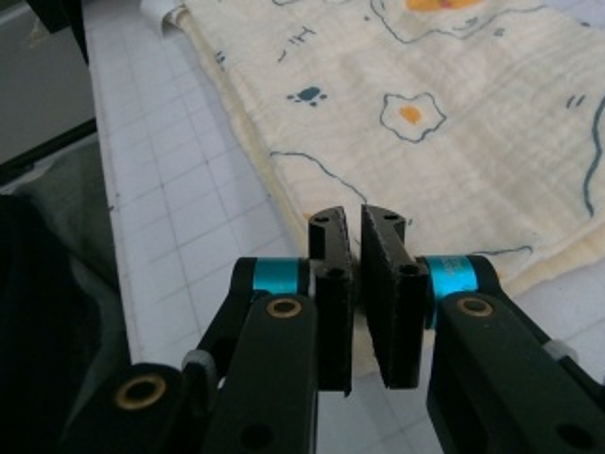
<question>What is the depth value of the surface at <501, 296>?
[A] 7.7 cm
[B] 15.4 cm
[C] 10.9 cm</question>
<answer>[A] 7.7 cm</answer>
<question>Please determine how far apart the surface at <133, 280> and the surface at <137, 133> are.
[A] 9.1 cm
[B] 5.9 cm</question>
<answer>[A] 9.1 cm</answer>
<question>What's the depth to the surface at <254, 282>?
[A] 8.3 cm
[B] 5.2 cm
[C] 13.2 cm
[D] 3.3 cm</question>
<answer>[A] 8.3 cm</answer>
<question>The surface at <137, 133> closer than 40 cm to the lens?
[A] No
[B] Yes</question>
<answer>[B] Yes</answer>
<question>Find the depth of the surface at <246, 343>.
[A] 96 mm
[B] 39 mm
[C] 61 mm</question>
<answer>[C] 61 mm</answer>
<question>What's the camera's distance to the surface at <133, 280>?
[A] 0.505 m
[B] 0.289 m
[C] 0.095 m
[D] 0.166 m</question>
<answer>[D] 0.166 m</answer>
